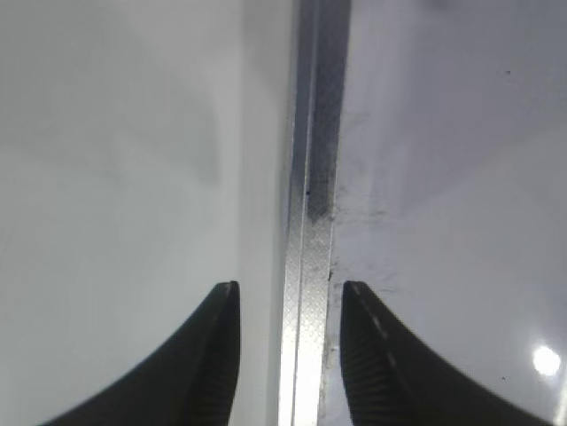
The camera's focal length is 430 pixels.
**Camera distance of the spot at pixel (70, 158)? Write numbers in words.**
fifteen centimetres

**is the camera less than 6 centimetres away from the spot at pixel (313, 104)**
nope

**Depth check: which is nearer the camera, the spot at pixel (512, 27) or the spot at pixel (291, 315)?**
the spot at pixel (512, 27)

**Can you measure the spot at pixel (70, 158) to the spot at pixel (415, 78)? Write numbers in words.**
twelve centimetres

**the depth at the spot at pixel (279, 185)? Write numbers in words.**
fifteen centimetres

